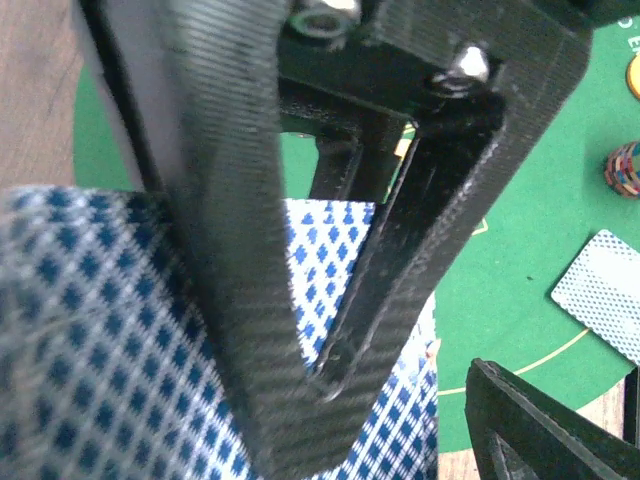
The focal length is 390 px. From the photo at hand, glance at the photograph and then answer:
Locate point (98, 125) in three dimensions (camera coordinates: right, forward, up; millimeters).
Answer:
(-173, 298, 91)

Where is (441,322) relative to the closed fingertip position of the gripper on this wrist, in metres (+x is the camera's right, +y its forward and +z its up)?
(0.079, 0.168, -0.018)

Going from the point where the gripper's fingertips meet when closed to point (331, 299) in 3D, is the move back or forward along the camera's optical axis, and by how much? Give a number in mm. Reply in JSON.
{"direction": "back", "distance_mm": 30}

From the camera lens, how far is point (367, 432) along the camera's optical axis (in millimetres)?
73

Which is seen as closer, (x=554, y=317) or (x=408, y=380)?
(x=408, y=380)

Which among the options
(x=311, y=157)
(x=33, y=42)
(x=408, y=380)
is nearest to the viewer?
(x=408, y=380)

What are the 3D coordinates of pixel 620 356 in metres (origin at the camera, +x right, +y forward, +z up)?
(0.196, 0.256, -0.075)

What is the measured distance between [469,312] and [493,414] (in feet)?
0.624

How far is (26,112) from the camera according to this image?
0.998 feet

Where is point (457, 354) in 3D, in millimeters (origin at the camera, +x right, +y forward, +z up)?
(89, 259, -74)

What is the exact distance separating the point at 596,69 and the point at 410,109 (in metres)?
0.321

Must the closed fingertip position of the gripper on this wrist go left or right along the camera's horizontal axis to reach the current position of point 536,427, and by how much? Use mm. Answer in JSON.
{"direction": "right", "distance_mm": 37}

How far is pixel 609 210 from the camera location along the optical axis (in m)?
0.274

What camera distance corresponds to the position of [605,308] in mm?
257

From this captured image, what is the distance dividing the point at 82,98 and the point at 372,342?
33.7 centimetres

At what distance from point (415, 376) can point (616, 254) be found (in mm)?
257

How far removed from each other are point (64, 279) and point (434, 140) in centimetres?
5.5

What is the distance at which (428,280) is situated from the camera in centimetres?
6.2

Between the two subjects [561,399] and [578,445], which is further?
[561,399]

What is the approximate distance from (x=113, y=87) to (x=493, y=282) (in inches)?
10.32

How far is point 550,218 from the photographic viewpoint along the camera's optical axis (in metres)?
0.274

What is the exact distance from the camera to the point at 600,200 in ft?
0.903

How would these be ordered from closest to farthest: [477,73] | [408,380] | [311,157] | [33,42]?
[477,73] → [408,380] → [311,157] → [33,42]

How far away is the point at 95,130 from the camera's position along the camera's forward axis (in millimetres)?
297

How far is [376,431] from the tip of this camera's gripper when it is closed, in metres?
0.023

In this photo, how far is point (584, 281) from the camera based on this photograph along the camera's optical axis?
0.261m

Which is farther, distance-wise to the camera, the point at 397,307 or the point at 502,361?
the point at 502,361
